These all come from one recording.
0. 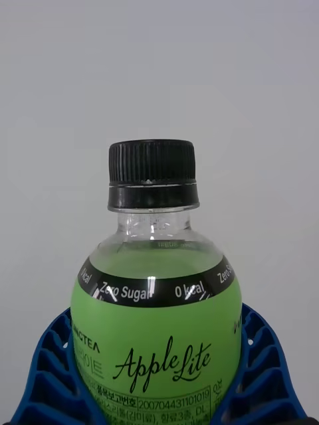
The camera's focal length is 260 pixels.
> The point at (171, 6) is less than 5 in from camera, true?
no
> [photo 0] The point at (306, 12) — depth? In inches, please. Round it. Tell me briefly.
The range from the camera to the point at (306, 12) is 11 in.
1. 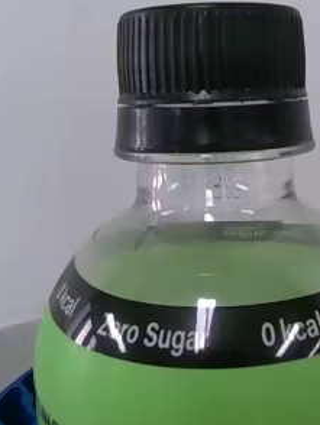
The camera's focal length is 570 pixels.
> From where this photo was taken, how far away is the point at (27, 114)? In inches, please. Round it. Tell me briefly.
From the lens, the point at (27, 114) is about 16 in away.
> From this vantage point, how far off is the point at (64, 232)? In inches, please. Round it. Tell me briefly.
The camera sees the point at (64, 232) at a depth of 16 in.
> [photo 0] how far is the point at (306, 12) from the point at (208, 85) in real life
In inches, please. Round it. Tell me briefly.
Going straight from the point at (208, 85) to the point at (306, 12) covers 5 in.
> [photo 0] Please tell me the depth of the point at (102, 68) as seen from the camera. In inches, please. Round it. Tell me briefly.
Along the camera's viewing axis, the point at (102, 68) is 11 in out.
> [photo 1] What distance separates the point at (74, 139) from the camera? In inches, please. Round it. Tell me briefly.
Seen from the camera, the point at (74, 139) lies at a depth of 15 in.
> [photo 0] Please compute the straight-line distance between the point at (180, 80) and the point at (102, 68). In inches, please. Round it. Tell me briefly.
The Euclidean distance from the point at (180, 80) to the point at (102, 68) measures 3 in.
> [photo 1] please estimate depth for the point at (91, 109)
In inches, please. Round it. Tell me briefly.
Seen from the camera, the point at (91, 109) lies at a depth of 15 in.
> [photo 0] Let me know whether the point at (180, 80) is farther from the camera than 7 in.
yes
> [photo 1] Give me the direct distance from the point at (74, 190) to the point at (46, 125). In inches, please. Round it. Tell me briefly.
The distance of the point at (74, 190) from the point at (46, 125) is about 2 in.
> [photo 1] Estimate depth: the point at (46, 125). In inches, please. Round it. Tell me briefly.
Along the camera's viewing axis, the point at (46, 125) is 15 in out.
